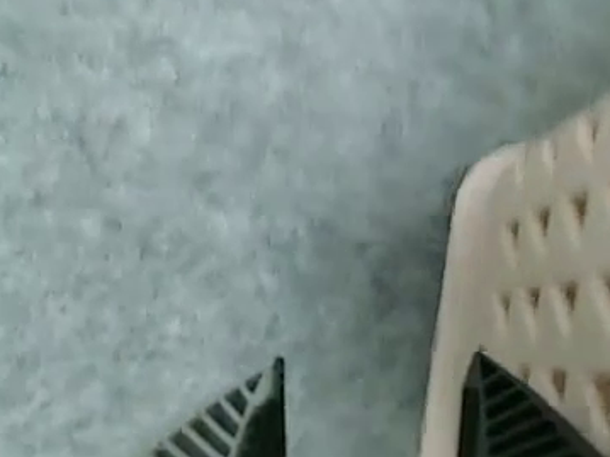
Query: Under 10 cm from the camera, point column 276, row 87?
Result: No
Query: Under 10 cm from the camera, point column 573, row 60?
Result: No
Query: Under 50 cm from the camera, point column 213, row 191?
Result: Yes
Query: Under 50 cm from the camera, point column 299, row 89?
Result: Yes
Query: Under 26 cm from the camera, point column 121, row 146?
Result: Yes
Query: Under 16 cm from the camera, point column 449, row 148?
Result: No
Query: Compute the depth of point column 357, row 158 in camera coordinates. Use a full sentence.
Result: The estimated depth of point column 357, row 158 from the camera is 21.5 cm.
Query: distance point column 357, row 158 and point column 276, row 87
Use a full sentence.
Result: The straight-line distance between point column 357, row 158 and point column 276, row 87 is 3.0 cm.
